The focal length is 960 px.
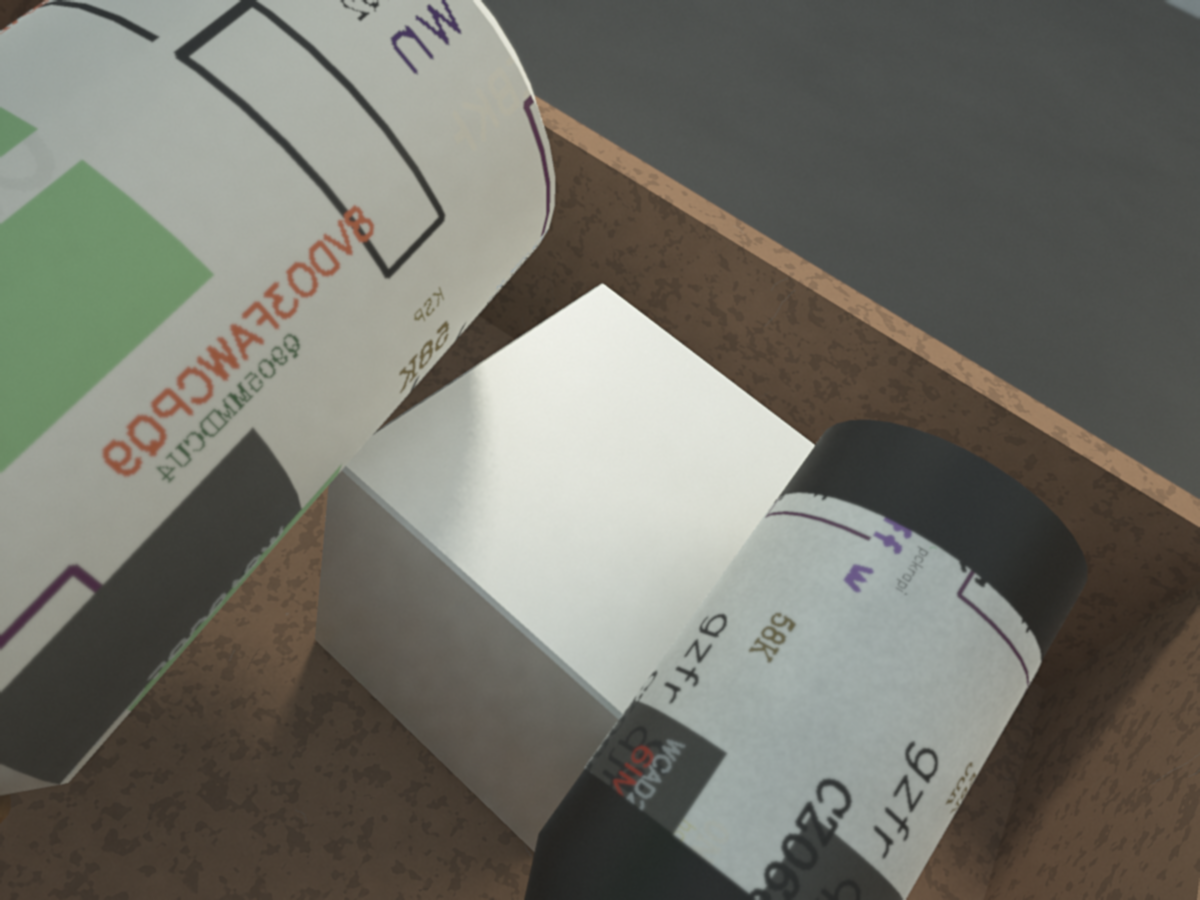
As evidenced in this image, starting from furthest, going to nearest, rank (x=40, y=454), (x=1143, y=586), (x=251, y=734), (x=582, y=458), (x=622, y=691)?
(x=1143, y=586) → (x=251, y=734) → (x=582, y=458) → (x=622, y=691) → (x=40, y=454)

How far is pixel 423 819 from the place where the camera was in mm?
203

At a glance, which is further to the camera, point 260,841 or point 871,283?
point 871,283

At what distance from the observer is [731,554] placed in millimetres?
179

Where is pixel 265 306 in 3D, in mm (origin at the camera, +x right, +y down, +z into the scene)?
(-43, -18, 122)

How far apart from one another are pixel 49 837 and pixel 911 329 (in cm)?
21.3

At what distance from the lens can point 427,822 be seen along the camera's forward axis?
203 millimetres

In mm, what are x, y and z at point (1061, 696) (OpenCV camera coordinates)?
(122, 65, 255)

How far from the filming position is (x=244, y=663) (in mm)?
213

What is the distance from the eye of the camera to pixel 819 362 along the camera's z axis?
244 millimetres

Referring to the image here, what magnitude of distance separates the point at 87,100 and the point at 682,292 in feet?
0.527

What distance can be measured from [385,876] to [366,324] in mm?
119

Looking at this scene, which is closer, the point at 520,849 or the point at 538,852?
the point at 538,852

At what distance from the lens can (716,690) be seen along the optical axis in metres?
0.128

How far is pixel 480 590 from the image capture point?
16.1 centimetres

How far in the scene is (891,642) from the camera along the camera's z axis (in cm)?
12.6

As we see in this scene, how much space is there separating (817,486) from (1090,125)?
1.568 feet

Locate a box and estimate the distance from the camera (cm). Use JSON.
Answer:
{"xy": [542, 544], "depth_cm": 16.9}
